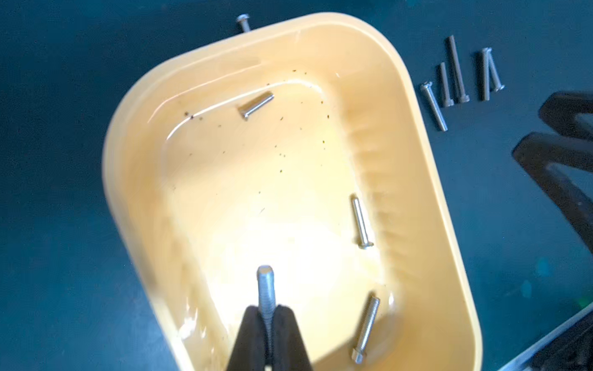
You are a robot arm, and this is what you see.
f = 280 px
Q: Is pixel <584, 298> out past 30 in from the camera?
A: No.
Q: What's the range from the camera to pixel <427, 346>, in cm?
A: Somewhere near 23.0 cm.
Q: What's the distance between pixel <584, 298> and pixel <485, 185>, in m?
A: Straight line: 0.188 m.
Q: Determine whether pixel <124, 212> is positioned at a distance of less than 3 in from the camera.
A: No.
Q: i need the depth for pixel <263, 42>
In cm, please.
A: Its depth is about 13.2 cm.
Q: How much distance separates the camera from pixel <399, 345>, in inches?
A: Around 9.5 in.
